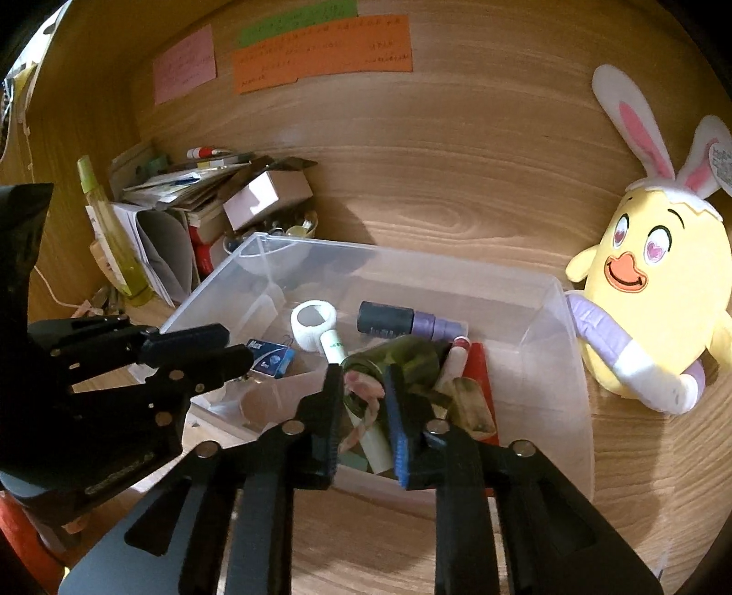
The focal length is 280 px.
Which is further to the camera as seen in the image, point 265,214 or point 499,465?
point 265,214

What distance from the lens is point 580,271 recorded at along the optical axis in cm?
22.1

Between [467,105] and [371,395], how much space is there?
0.246 metres

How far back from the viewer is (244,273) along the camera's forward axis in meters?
0.228

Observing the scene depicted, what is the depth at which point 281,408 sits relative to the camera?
0.182 metres

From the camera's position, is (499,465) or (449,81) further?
(449,81)

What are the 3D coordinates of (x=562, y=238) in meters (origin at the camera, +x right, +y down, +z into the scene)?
(0.210, -0.068, 0.234)

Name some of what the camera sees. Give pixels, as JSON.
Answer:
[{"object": "dark bottle", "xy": [403, 361]}, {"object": "clear bin", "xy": [567, 366]}]

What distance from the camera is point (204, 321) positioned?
19.0 cm

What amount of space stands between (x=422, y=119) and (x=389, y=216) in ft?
0.374

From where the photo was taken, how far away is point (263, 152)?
0.965ft

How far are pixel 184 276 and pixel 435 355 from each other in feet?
0.930

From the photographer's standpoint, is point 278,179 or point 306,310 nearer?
point 306,310

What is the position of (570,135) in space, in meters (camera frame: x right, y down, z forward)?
(0.189, -0.151, 0.167)

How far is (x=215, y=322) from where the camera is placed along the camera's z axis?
0.662ft

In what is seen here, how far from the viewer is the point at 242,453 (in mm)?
69

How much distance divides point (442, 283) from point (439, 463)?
0.527 ft

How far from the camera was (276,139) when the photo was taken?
278 mm
